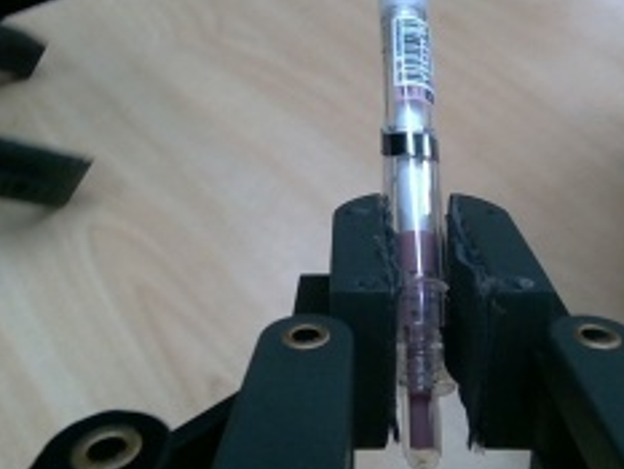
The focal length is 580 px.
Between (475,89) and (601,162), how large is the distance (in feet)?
0.24

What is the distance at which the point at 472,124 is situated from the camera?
27.5 centimetres

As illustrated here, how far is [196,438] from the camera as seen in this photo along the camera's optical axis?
66 millimetres

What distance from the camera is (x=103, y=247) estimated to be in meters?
0.24

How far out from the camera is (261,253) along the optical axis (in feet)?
0.78

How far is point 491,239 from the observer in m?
0.09

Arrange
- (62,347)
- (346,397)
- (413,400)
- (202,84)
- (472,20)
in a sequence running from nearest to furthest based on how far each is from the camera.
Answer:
(346,397) < (413,400) < (62,347) < (202,84) < (472,20)

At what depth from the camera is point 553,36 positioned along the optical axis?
31.5cm

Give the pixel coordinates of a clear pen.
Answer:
[408, 89]

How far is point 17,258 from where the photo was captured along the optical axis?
24.3 cm

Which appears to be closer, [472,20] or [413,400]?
[413,400]

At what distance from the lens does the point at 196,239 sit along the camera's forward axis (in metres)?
0.24

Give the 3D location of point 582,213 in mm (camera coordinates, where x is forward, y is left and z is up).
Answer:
(239, -116, 9)

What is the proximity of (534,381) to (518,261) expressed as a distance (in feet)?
0.05

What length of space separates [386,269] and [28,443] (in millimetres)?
167

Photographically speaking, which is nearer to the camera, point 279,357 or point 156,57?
point 279,357

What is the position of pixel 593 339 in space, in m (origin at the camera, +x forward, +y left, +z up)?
(0.069, -0.035, -0.013)

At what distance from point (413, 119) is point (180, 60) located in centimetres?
24.7
